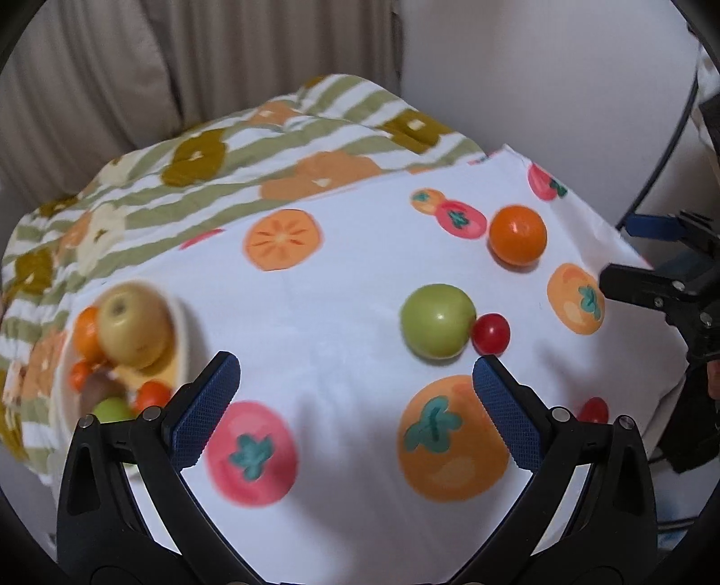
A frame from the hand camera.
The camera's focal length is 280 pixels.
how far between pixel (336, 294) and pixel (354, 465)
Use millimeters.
140 mm.
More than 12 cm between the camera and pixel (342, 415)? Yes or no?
Yes.
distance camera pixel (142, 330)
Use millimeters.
167 mm.
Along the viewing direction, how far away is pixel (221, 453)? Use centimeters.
15.9 cm.
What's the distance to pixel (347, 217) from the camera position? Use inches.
11.6 in.
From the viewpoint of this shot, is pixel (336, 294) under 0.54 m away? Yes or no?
Yes.
